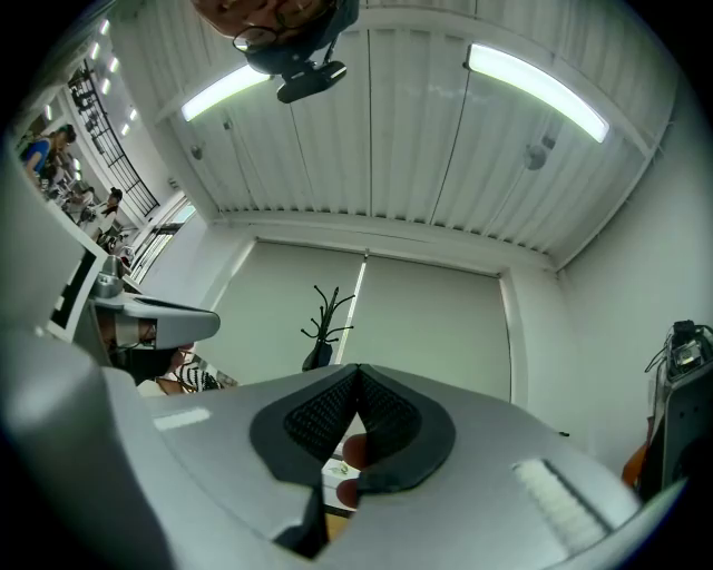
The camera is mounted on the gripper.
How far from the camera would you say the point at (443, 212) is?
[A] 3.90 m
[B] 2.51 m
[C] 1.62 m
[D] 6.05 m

C

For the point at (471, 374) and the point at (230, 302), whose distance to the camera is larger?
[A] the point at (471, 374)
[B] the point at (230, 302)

B

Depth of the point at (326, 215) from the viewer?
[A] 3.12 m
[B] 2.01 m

B

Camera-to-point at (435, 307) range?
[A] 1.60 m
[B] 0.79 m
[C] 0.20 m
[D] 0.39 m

A

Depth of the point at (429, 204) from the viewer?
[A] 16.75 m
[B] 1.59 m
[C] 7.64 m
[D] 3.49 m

B

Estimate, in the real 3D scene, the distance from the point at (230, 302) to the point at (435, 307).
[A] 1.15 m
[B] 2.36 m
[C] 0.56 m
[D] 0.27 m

B

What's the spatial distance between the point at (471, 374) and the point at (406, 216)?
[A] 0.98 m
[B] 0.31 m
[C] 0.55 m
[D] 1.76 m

D

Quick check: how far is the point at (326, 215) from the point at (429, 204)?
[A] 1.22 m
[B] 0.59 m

A

